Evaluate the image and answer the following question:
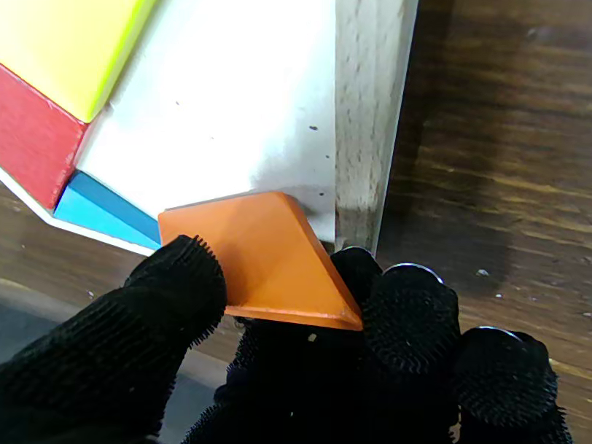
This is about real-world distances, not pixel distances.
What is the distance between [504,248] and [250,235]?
0.067 metres

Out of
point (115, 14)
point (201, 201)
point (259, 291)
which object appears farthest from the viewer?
point (201, 201)

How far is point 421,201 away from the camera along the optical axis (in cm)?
10.2

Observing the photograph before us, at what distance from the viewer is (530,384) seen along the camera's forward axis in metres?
0.074

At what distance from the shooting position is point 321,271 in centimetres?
9.4

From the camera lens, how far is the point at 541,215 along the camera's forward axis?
91 mm

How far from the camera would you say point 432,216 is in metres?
0.105

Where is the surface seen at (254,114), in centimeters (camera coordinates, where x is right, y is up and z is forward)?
(-0.9, 2.4, 9.1)

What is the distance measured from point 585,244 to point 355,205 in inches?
2.13

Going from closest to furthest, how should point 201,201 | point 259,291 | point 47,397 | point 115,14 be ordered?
1. point 47,397
2. point 115,14
3. point 259,291
4. point 201,201

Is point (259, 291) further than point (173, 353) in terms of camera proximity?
Yes

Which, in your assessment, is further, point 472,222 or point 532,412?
point 472,222

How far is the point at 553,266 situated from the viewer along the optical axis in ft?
0.337

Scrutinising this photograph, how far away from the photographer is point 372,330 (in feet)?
0.275

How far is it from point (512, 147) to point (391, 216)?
0.038 m

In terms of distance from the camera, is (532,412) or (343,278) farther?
(343,278)

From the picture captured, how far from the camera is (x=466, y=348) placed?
82 millimetres

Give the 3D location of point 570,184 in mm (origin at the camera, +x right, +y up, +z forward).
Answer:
(55, 8, 81)

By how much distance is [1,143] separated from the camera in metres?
0.142

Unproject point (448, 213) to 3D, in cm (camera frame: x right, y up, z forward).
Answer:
(3.9, 0.2, 10.2)

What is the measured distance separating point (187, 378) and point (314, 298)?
1.333 ft

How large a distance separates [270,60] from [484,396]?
7.7 cm
